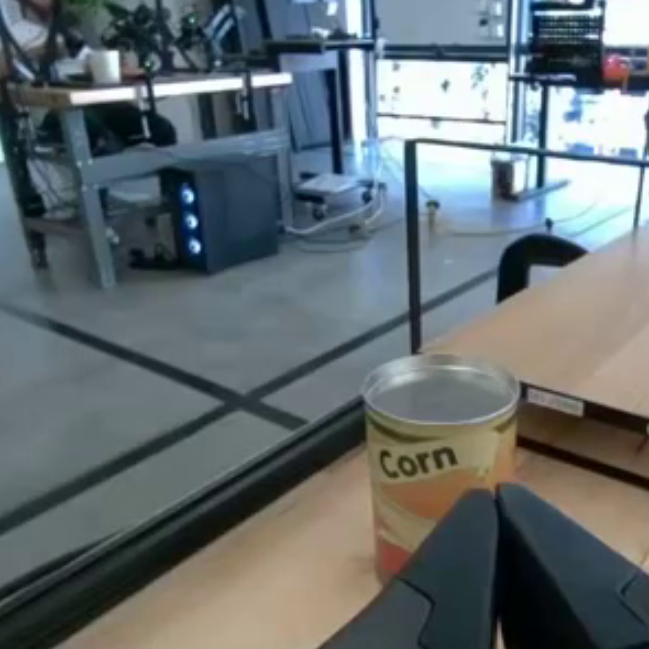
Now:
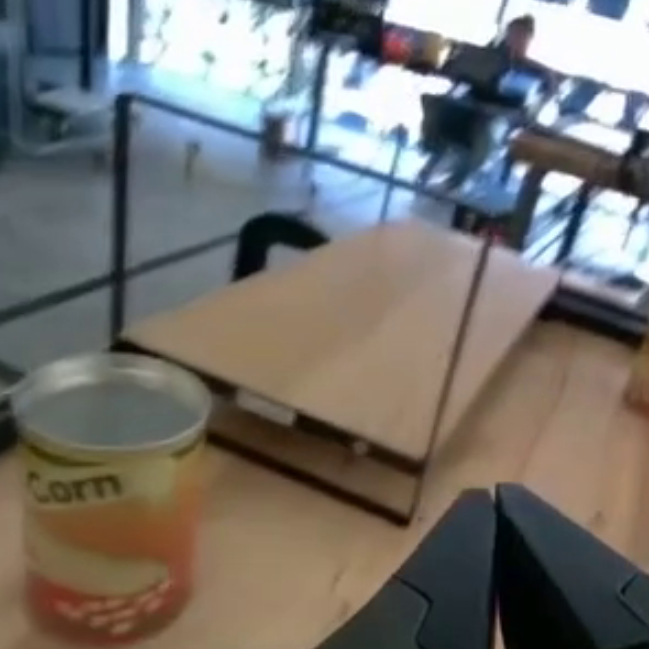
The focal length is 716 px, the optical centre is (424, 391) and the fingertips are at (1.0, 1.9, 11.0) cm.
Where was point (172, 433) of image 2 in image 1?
[494, 410]
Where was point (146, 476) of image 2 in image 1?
[475, 447]
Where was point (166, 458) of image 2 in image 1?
[491, 431]
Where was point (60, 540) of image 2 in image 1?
[408, 510]
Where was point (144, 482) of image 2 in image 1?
[474, 454]
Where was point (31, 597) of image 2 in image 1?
[382, 566]
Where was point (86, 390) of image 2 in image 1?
[416, 384]
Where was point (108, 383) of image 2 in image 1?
[432, 377]
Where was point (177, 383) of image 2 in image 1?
[486, 373]
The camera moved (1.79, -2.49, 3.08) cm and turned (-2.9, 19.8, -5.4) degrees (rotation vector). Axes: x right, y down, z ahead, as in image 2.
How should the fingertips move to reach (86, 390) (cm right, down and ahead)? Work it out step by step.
Match in image 1: (416, 384)
Lens distortion: small
Corrected for the turn = (416, 384) rotated by (2.9, -19.8, 5.4) degrees = (160, 333)
Parallax in x = 160 - 86 = 74 px
Pixels from centre = 160 - 424 = -264 px
Depth = (focal length · move right - pixels from centre · move ahead) / parallax = (716 · 1.79 - (-264) · 3.08) / 74 = (1281.64 - (-813.12)) / 74 = 2094.76 / 74 = 28.3 cm
Right of the camera = (x - centre x) · depth / focal length = (86 - 424) · 28.3 / 716 = -13.4 cm
Down from the camera = (y - centre y) · depth / focal length = (390 - 391) · 28.3 / 716 = 0.0 cm
Offset = (right, down, depth) - fingertips = (-13.4, 0.0, 28.3) - (1.0, 1.9, 11.0) = (-14.4, -1.9, 17.3) cm
Between the fingers? no
